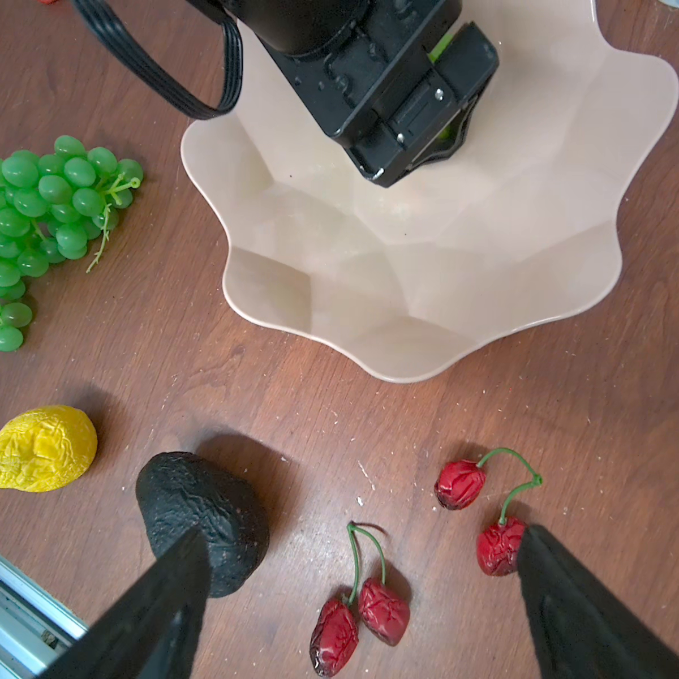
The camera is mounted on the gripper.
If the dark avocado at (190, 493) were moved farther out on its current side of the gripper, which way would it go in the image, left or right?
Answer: left
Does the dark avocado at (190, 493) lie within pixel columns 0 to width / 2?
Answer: yes
